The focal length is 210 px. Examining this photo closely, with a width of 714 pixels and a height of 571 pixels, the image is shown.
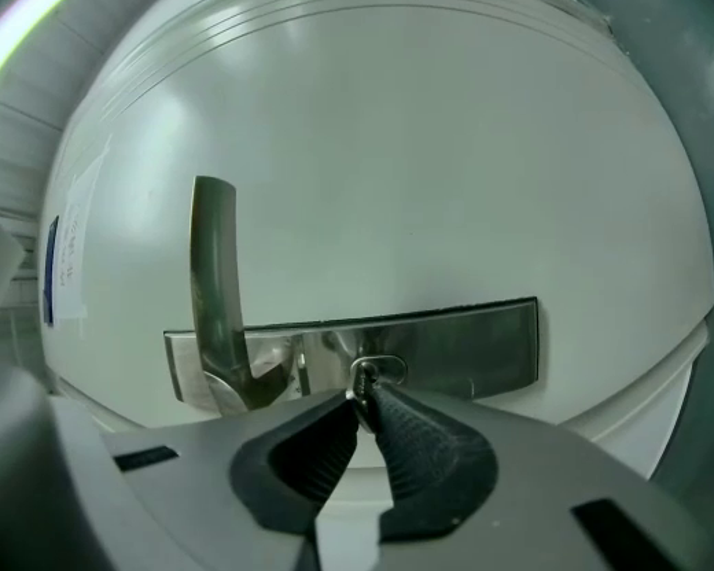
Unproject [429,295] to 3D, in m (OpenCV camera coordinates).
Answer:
(0.056, 0.008, 0.155)

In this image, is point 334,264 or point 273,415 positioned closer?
point 273,415

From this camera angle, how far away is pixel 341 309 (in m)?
0.161

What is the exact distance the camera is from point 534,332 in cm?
14.1

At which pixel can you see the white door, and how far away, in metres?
(404, 144), 0.162 metres

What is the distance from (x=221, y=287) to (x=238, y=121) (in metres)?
0.195

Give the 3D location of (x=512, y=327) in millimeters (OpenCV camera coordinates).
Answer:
(126, 34, 142)

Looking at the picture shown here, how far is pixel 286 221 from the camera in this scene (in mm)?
168

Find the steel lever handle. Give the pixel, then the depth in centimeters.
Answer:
(214,268), 10.1 centimeters

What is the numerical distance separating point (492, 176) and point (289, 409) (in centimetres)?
22.6

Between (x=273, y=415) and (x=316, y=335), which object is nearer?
(x=273, y=415)

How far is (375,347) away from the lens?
149 millimetres

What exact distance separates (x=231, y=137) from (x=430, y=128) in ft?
0.656

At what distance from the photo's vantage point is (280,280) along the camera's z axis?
166mm

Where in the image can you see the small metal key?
[363, 378]

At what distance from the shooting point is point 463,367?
14.3cm

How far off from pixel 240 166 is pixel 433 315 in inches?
8.74

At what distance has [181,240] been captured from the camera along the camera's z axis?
6.79 inches

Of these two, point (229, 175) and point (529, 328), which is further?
point (229, 175)

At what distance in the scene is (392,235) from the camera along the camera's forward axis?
16.0 cm
